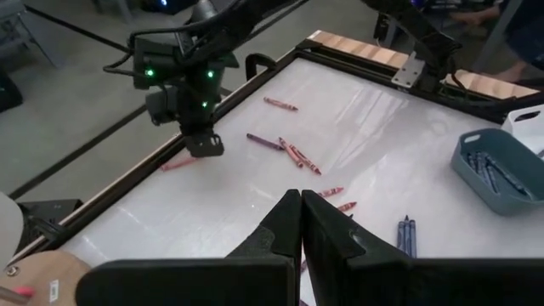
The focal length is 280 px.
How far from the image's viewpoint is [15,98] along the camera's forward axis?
1.907 meters

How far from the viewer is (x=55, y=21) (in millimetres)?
2666

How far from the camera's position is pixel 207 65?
0.407 metres

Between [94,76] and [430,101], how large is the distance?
2.433 metres

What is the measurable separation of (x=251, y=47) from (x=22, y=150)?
1.662 m

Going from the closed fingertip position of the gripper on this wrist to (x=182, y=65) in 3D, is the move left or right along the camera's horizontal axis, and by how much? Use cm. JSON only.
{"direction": "left", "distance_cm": 14.2}

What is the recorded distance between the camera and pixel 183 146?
571 millimetres

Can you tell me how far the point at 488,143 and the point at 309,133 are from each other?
1.113 ft

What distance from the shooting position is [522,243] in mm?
432

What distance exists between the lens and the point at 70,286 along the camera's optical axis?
32.9cm

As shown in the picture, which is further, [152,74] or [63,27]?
[63,27]

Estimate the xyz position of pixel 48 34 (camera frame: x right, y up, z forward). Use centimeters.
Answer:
(-219.9, 116.9, 264.8)

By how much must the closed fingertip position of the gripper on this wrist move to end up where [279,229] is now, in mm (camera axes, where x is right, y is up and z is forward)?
(-9, -1, -37)

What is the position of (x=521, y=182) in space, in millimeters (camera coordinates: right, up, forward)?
(429, -48, 472)

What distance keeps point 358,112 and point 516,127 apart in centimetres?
29.2

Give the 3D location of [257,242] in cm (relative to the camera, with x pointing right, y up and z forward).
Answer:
(-0.4, -2.1, 6.5)

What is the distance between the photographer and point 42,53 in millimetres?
2412

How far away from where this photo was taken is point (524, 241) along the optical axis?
0.434m

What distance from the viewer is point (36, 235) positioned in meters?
0.425

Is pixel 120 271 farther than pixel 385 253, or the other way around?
pixel 385 253

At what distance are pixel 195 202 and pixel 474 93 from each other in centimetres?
68.4

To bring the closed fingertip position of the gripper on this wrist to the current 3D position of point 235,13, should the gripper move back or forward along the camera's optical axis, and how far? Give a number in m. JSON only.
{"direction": "forward", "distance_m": 0.271}

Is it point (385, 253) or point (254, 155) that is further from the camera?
point (254, 155)

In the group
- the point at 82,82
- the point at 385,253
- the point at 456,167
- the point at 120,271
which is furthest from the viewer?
the point at 82,82

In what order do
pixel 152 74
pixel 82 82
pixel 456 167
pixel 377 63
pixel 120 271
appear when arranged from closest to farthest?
pixel 120 271 < pixel 152 74 < pixel 456 167 < pixel 377 63 < pixel 82 82

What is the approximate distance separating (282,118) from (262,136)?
0.074 meters

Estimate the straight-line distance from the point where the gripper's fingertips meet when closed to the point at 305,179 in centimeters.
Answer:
41.2
